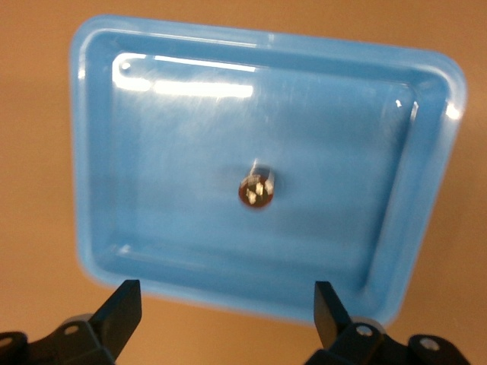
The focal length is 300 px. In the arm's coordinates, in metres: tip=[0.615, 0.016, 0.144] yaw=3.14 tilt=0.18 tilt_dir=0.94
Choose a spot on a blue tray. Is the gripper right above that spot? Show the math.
Blue tray: pixel (181, 104)
Going straight down, the gripper lands at: (250, 213)
Error right in the picture ≈ -0.063 m
Error up in the picture ≈ 0.111 m
Picture right, in the arm's axes = (cos(yaw), sin(yaw)) = (cos(3.14), sin(3.14)) = (-1.000, 0.002)
Picture up, in the arm's axes = (-sin(yaw), cos(yaw)) = (-0.002, -1.000)
Move = error right * picture right + error up * picture up = -0.063 * (-1.000, 0.002) + 0.111 * (-0.002, -1.000) = (0.063, -0.111) m
Goal = tip + move = (0.615, 0.016) + (0.063, -0.111) = (0.678, -0.095) m
Distance to move = sqrt(0.063^2 + (-0.111)^2) = 0.128 m
Lined up (within 0.02 m)? 0.128 >= 0.02, so no
